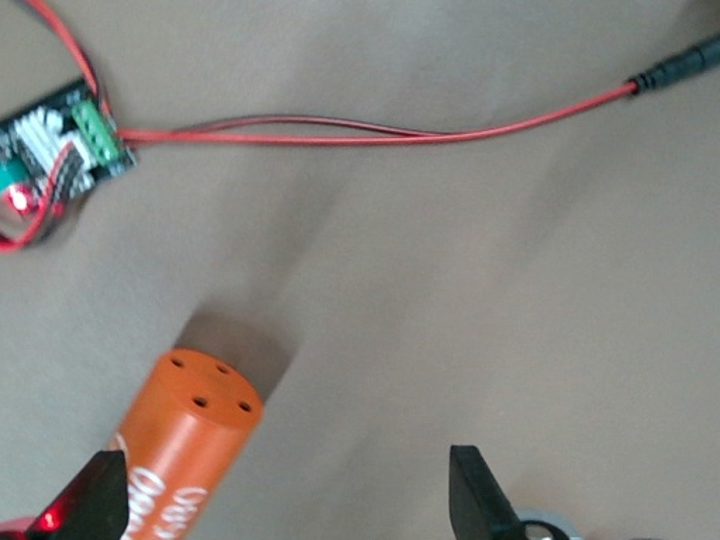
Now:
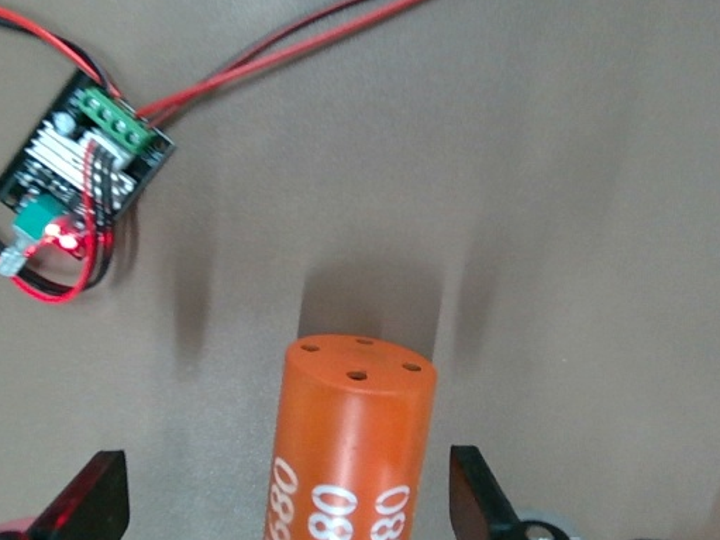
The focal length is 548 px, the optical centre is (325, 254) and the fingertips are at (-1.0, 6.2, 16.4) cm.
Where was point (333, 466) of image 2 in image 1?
[155, 458]
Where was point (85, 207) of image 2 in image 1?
[45, 184]
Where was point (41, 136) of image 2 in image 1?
[31, 116]
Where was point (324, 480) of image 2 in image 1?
[145, 465]
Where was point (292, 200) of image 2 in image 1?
[212, 242]
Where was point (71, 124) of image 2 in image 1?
[58, 123]
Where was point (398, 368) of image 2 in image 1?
[234, 404]
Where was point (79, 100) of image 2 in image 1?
[73, 105]
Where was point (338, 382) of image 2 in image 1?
[184, 403]
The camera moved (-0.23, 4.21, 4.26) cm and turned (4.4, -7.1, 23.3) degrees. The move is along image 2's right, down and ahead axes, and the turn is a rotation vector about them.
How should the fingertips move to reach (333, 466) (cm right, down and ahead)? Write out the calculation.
Same point in image 1: (155, 458)
Lens distortion: small
With the camera's turn undone = (155, 458) rotated by (-4.4, 7.1, -23.3) degrees = (324, 540)
Disparity in y = 540 − 466 = 74 px
Pixels from centre = 540 − 254 = 286 px
Depth = (focal length × move down − pixels from centre × move ahead) / disparity = (548 × 4.21 − 286 × 4.26) / 74 = (2307.08 − 1218.36) / 74 = 1088.72 / 74 = 14.7 cm
Right of the camera = (x − centre x) × depth / focal length = (333 − 325) × 14.7 / 548 = 0.2 cm
Down from the camera = (y − centre y) × depth / focal length = (466 − 254) × 14.7 / 548 = 5.7 cm
Offset = (right, down, depth) − fingertips = (0.2, 5.7, 14.7) − (-1.0, 6.2, 16.4) = (1.2, -0.5, -1.7) cm
Would the fingertips close on that exact spot? yes
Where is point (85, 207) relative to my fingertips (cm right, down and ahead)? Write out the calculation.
Same point in image 1: (45, 184)
Lens distortion: small
With the camera's turn undone = (45, 184) rotated by (-4.4, 7.1, -23.3) degrees = (128, 325)
Disparity in y = 325 − 207 = 118 px
Pixels from centre = 325 − 254 = 71 px
Depth = (focal length × move down − pixels from centre × move ahead) / disparity = (548 × 4.21 − 71 × 4.26) / 118 = (2307.08 − 302.46) / 118 = 2004.62 / 118 = 17.0 cm
Right of the camera = (x − centre x) × depth / focal length = (85 − 325) × 17.0 / 548 = -7.4 cm
Down from the camera = (y − centre y) × depth / focal length = (207 − 254) × 17.0 / 548 = -1.5 cm
Offset = (right, down, depth) − fingertips = (-7.4, -1.5, 17.0) − (-1.0, 6.2, 16.4) = (-6.4, -7.7, 0.6) cm
Would the fingertips close on that exact spot? no
